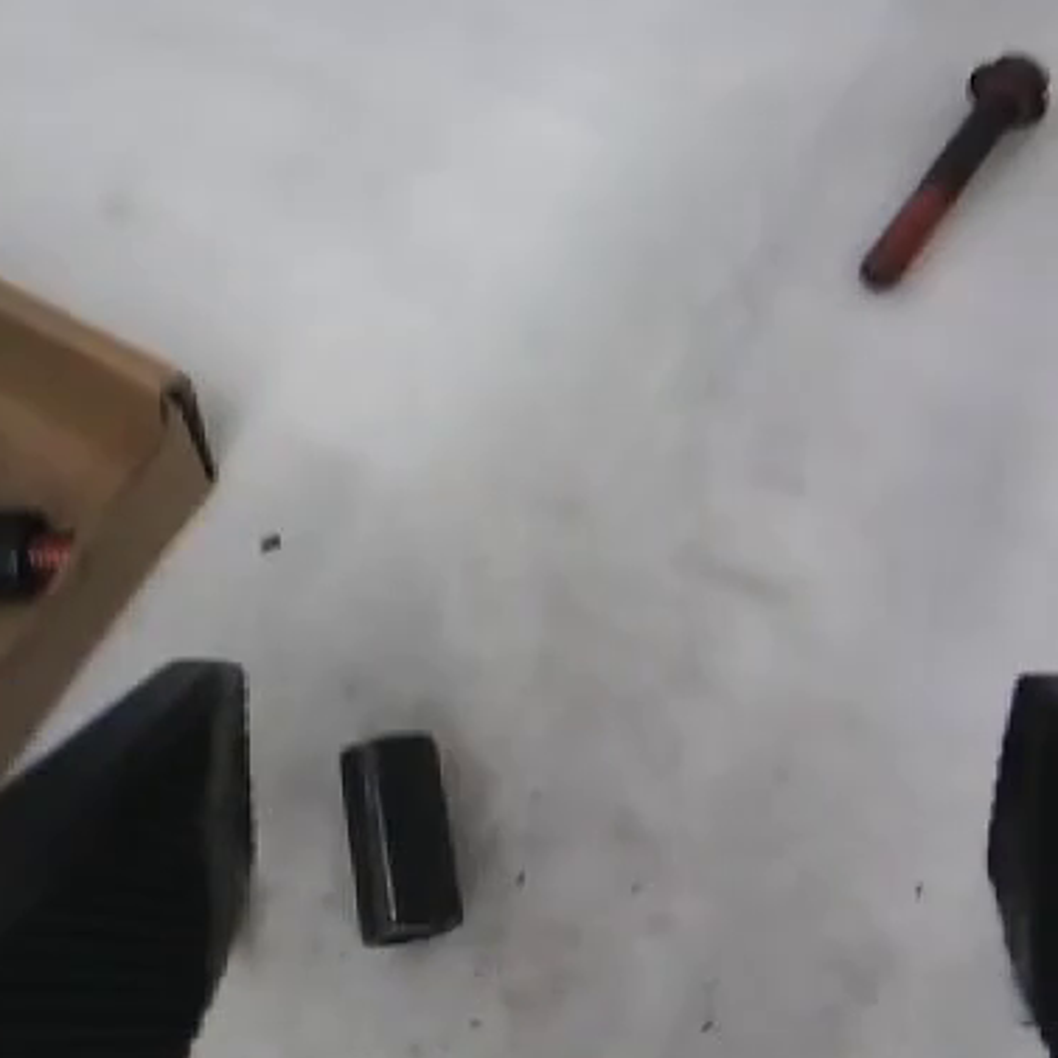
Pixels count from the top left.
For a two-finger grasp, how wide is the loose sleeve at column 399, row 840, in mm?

17 millimetres

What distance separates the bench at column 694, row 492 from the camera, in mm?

287 millimetres

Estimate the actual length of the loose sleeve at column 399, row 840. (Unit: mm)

34 millimetres

